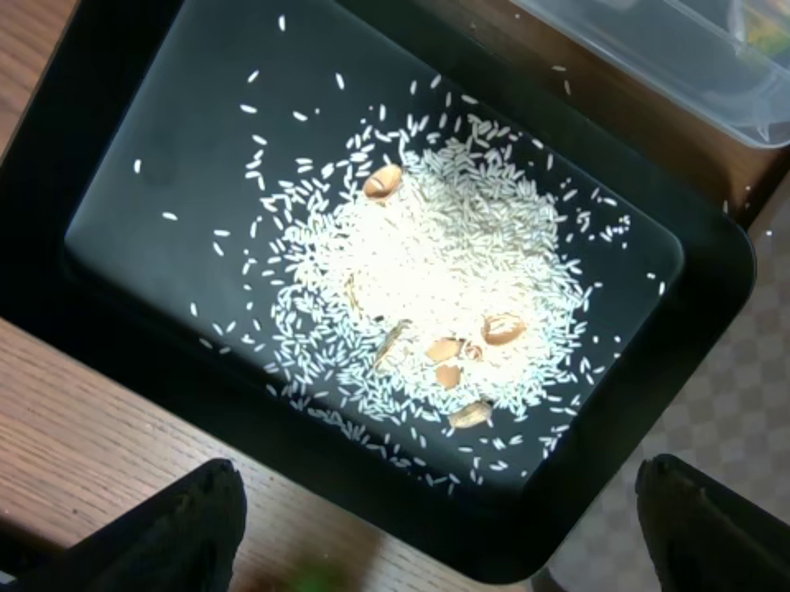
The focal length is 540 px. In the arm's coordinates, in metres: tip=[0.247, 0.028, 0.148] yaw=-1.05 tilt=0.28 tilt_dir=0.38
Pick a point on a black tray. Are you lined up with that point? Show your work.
Black tray: pixel (97, 288)
Where the gripper would land: (421, 312)
Offset right in the image: about -0.149 m
Offset up in the image: about 0.009 m
Image right, in the arm's axes = (cos(yaw), sin(yaw)) = (cos(-1.05), sin(-1.05)) = (0.498, -0.867)
Image up, in the arm's axes = (-sin(yaw), cos(yaw)) = (0.867, 0.498)
Move = offset right * image right + offset up * image up = -0.149 * (0.498, -0.867) + 0.009 * (0.867, 0.498) = (-0.066, 0.134) m
Target = tip + move = (0.247, 0.028) + (-0.066, 0.134) = (0.181, 0.162) m
Distance to move = sqrt((-0.066)^2 + 0.134^2) = 0.149 m
Lined up (within 0.02 m)? 0.149 >= 0.02, so no
